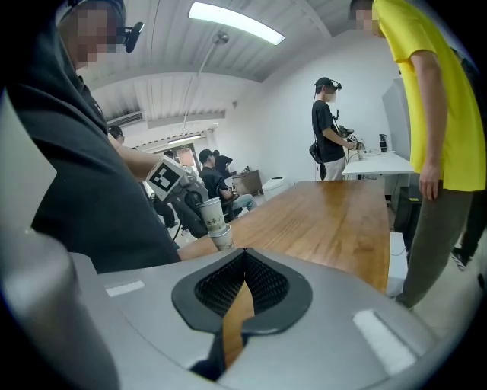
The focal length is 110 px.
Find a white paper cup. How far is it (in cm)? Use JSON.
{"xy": [210, 209], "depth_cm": 33.0}
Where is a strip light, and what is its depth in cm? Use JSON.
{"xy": [195, 137], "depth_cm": 365.8}
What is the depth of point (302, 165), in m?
2.073
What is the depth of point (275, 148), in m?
2.435
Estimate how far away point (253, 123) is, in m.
2.645
